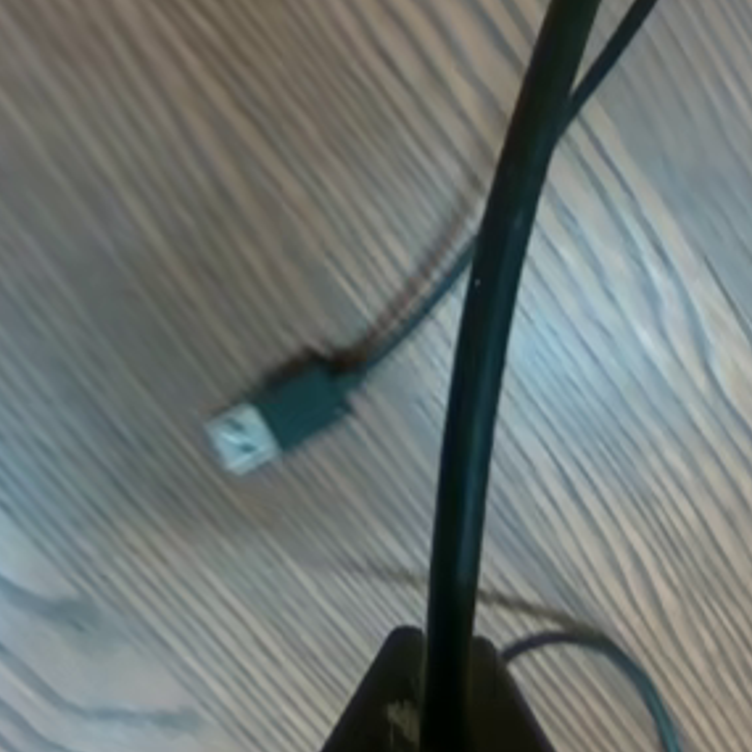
Input: In this picture, how far from the camera is the small plug near (x=296, y=407)? Report lengths in mm. Number only.
Output: 191
Input: Estimate the actual length of the small plug near (x=296, y=407). Report lengths in mm. Number only.
Output: 34
Input: Is the small plug near (x=296, y=407) more than 30 mm wide, edge to edge? Answer yes or no.
Output: No.
